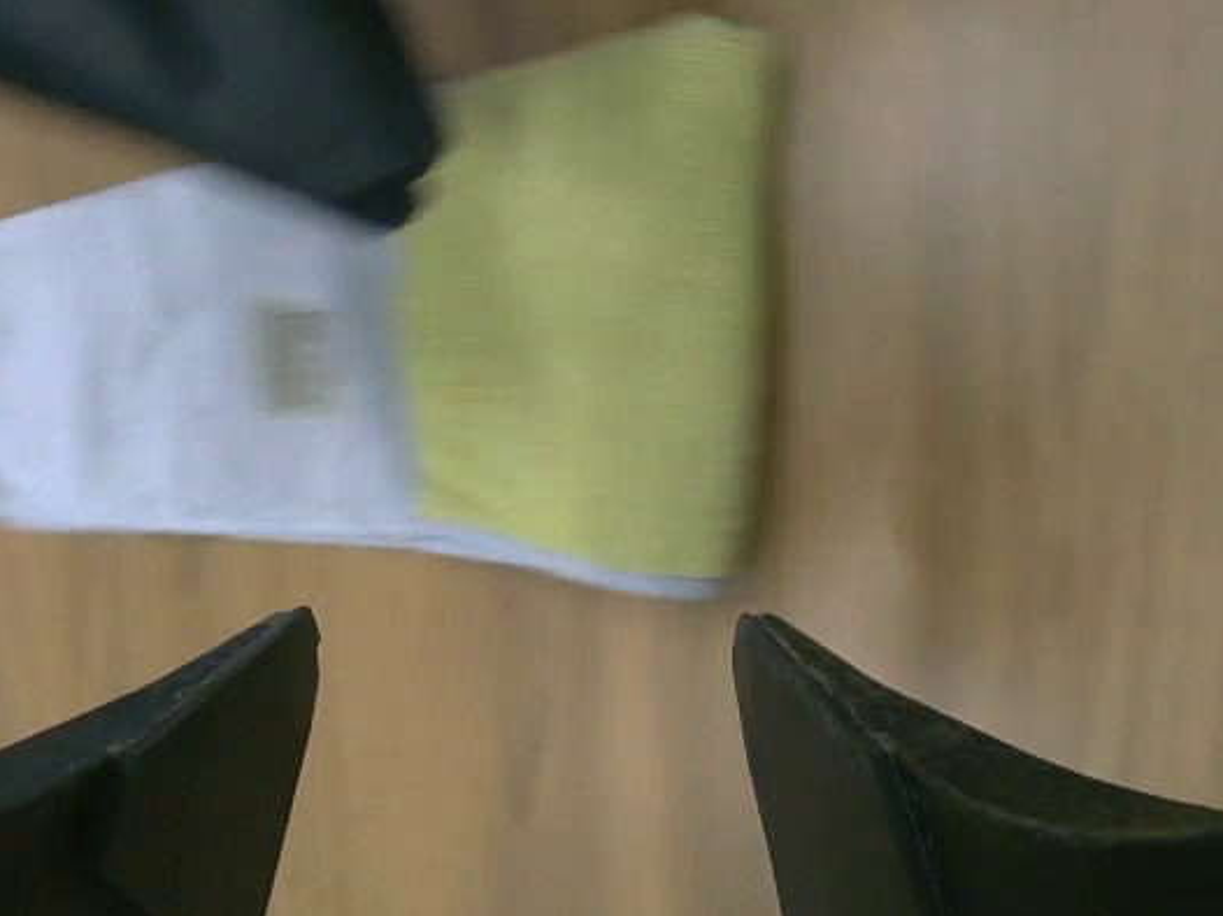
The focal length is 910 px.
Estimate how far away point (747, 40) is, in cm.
20.5
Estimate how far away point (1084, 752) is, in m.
0.192
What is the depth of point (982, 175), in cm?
18.9
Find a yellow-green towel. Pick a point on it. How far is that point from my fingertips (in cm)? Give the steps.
Where the fingertips would meet: at (524, 628), depth ≈ 14.9 cm
Yellow-green towel: at (582, 319), depth ≈ 21.6 cm
Ahead = object depth − fingertip depth = 21.6 − 14.9 = 6.7 cm
Right of the fingertips ≈ 1.1 cm
Down from the fingertips ≈ -6.6 cm
Straight-line distance = √(ahead² + right² + down²) = √(6.7² + 1.1² + (-6.6)²) = 9.5 cm
